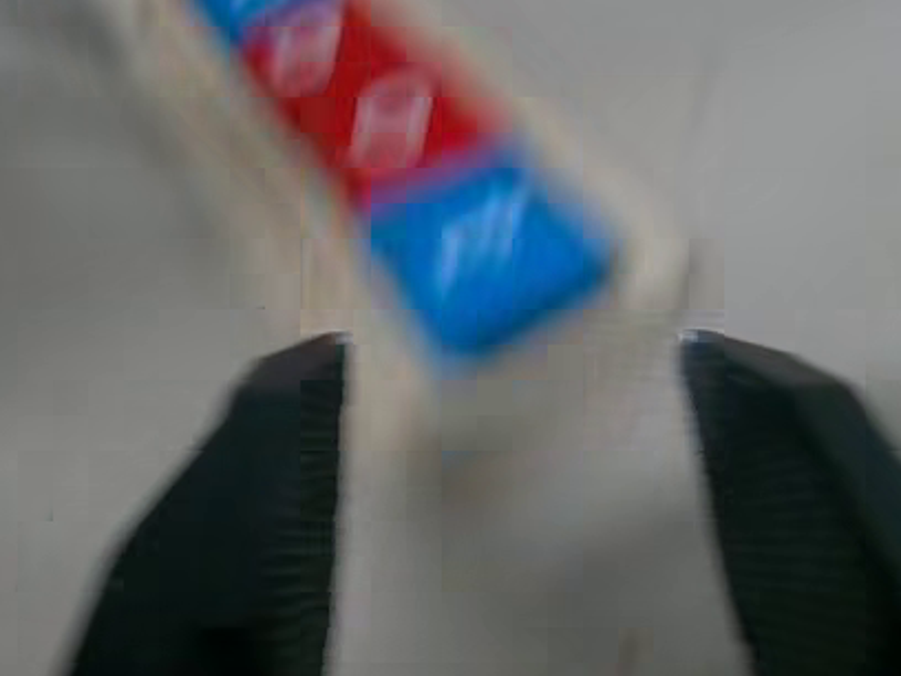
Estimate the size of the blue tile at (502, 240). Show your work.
True size ≈ 3.1 cm
Edge pixels: (405, 297), (567, 203)
Apparent size = √((567 − 405)² + (297 − 203)²) = 187 px
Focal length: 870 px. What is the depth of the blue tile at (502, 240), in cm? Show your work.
Distance = focal length × true size ÷ apparent size = 870 × 3.1 ÷ 187 = 14.4 cm
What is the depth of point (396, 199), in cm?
14.9
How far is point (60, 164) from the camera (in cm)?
18.3
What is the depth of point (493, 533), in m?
0.120
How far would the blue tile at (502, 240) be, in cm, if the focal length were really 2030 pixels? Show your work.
Distance = focal length × true size ÷ apparent size = 2030 × 3.1 ÷ 187 = 33.7 cm
